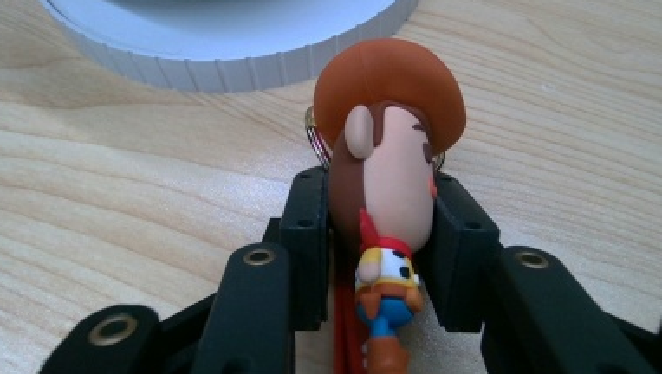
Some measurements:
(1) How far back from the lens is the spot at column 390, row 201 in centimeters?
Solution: 7.9 cm
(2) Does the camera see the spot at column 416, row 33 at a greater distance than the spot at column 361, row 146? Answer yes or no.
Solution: yes
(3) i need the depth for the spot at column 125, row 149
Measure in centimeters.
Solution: 12.6 cm
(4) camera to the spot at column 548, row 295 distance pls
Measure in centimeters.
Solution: 6.0 cm
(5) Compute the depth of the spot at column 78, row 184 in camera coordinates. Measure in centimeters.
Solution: 12.0 cm
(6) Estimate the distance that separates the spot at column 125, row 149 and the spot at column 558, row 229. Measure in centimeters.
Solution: 14.1 cm
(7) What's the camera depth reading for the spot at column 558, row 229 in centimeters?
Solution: 11.3 cm
